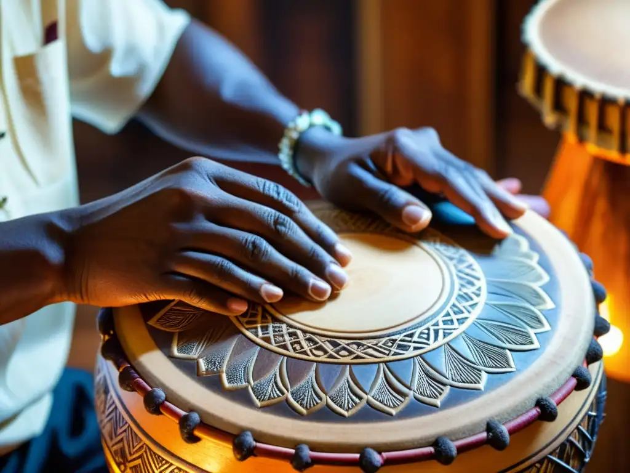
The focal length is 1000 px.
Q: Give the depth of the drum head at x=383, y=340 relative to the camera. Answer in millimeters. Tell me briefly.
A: Looks like 653 mm.
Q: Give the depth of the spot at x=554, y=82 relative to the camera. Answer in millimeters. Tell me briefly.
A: Looks like 889 mm.
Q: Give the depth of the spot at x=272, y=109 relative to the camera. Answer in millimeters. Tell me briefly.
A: Looks like 949 mm.
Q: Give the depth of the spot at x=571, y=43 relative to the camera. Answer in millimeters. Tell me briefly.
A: Looks like 925 mm.
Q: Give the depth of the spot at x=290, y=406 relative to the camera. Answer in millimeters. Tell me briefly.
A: Looks like 615 mm.
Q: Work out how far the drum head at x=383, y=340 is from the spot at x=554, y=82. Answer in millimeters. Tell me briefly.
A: Roughly 354 mm in a straight line.
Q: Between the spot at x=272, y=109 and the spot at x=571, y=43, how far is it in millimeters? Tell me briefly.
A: About 285 mm, straight-line.
